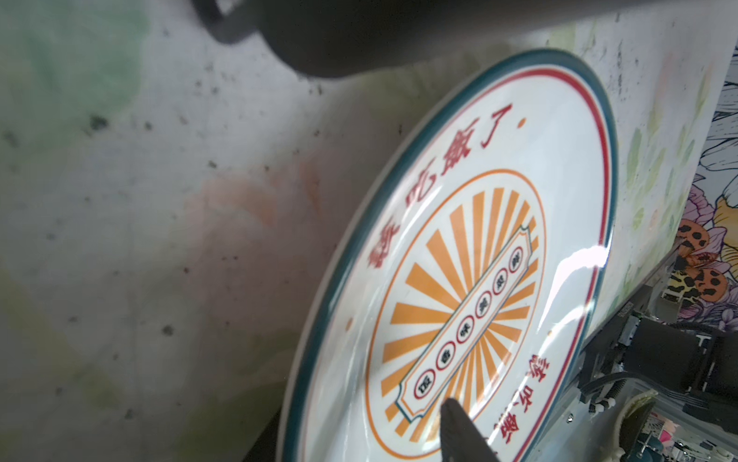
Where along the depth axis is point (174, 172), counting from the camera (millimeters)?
about 63 mm

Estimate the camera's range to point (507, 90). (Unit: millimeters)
about 98 mm

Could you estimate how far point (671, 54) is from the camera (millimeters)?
about 250 mm

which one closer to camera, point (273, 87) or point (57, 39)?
point (57, 39)

